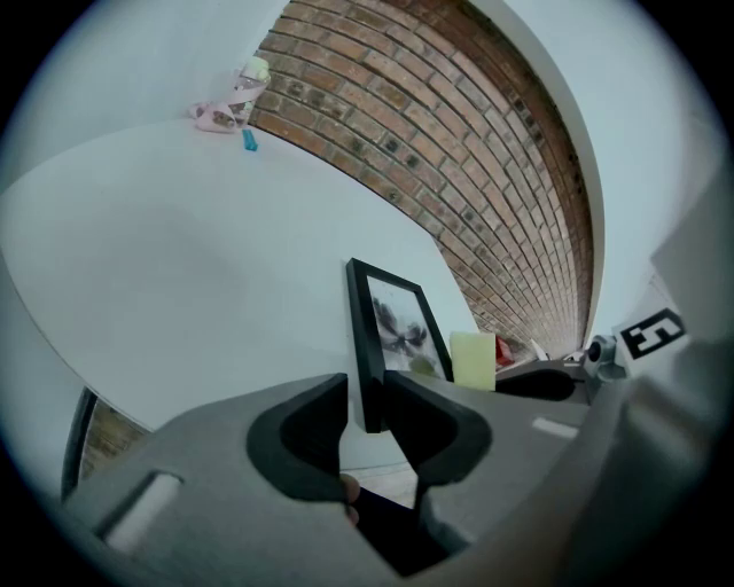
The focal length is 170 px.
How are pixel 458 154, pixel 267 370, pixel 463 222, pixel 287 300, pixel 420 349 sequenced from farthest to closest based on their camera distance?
pixel 463 222 → pixel 458 154 → pixel 420 349 → pixel 287 300 → pixel 267 370

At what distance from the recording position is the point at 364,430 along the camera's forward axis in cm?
9.0

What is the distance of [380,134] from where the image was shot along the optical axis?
392 millimetres

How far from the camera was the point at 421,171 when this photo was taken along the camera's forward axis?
1.525 feet

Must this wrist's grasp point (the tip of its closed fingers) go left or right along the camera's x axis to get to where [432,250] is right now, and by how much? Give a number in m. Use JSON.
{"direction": "right", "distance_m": 0.182}

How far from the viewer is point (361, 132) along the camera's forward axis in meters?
0.39

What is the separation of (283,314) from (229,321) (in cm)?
3.4

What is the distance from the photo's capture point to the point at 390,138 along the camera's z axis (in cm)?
39.9

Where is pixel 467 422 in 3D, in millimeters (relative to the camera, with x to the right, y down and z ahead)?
(35, 46, 47)

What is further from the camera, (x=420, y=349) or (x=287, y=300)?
(x=420, y=349)

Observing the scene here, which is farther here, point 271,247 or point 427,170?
point 427,170

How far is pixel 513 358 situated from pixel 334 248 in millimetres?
1802

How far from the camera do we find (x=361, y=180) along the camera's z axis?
48.7 centimetres

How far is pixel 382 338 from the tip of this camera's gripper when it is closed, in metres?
0.03

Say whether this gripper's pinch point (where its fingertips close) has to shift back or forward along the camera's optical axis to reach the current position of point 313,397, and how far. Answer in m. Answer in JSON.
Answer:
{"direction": "back", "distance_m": 0.037}

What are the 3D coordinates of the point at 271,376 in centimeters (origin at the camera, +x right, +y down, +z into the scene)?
(-5.2, 4.6, 8.1)

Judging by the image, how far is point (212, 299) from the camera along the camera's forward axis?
0.08 meters

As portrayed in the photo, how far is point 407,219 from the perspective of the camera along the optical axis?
0.54m

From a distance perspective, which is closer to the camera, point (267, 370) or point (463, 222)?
point (267, 370)

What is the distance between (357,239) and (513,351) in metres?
2.08

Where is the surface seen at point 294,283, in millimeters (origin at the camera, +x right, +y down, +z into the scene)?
(-56, -6, 128)

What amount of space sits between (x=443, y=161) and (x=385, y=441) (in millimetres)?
650

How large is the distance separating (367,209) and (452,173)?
0.36 metres

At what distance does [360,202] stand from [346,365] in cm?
34.9

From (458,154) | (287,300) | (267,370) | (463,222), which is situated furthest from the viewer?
(463,222)

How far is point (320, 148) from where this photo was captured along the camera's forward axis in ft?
1.35

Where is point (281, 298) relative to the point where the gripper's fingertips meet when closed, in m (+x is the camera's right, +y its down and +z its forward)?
(-0.068, -0.048, 0.004)
